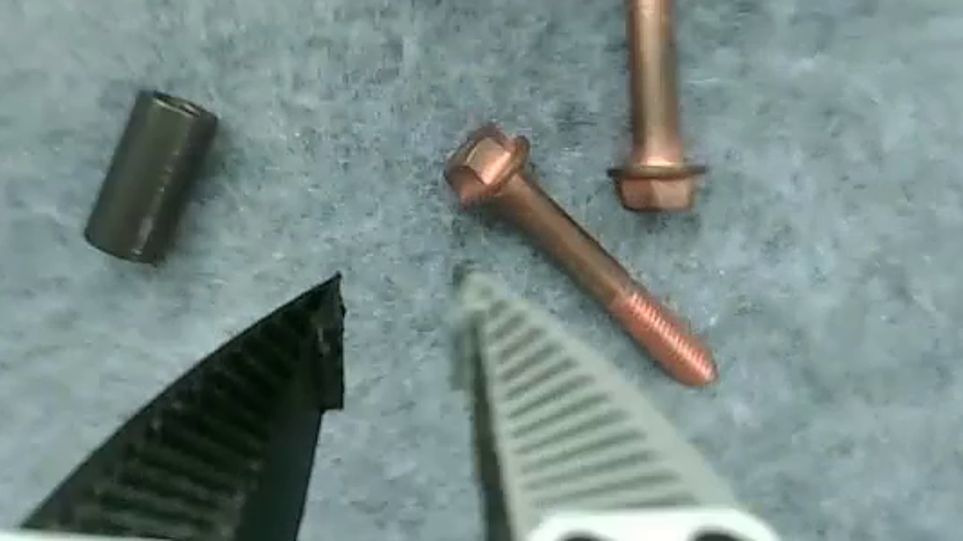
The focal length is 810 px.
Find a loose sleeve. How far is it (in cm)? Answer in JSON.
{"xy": [150, 179], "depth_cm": 16.7}
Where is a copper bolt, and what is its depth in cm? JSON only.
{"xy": [577, 258], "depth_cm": 17.5}
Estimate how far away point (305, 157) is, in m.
0.182
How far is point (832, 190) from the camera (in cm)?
18.1
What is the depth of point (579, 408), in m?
0.098
